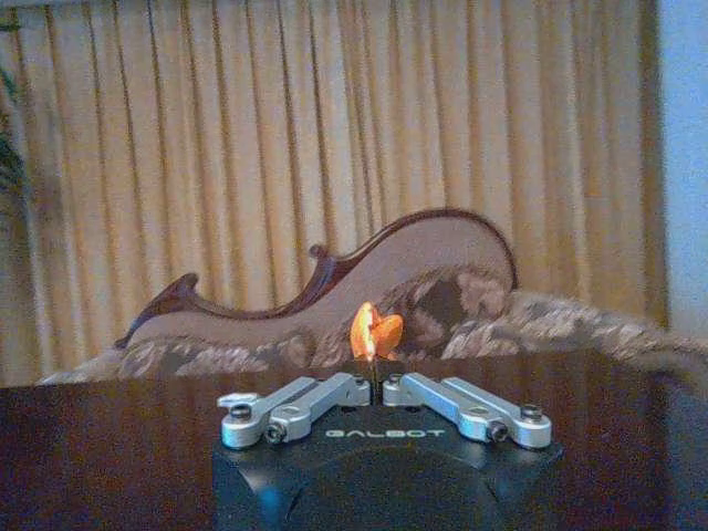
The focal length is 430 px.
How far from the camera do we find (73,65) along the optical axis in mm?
2307

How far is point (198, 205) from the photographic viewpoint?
7.636 feet

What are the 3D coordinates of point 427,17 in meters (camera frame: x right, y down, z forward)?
(0.412, -1.325, 2.267)

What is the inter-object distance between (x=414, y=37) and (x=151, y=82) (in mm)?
1426

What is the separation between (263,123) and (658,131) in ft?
6.726

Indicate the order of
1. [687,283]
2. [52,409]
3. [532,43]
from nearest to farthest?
[52,409]
[687,283]
[532,43]

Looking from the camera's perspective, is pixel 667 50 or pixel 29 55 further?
pixel 29 55

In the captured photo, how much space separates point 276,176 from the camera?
2306mm

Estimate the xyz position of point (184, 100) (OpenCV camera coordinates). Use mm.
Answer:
(-885, -900, 2302)

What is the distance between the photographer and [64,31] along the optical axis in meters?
2.299

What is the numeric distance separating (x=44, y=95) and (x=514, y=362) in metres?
2.766

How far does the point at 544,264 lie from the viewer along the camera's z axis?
7.634 ft

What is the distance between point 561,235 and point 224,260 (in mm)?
1829

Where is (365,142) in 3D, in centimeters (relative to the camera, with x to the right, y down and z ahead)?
(8.5, -66.7, 229.1)

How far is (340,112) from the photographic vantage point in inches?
88.34

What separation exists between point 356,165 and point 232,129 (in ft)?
2.260

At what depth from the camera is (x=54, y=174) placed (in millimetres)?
2346

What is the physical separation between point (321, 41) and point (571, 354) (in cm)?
214.2

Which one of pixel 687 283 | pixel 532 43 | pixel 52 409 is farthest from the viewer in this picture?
pixel 532 43

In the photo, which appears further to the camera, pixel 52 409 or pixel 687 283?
pixel 687 283

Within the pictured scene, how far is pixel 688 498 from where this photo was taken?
29.7 cm

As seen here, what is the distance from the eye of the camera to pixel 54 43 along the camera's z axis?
7.559 ft

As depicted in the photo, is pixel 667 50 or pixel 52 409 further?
pixel 667 50
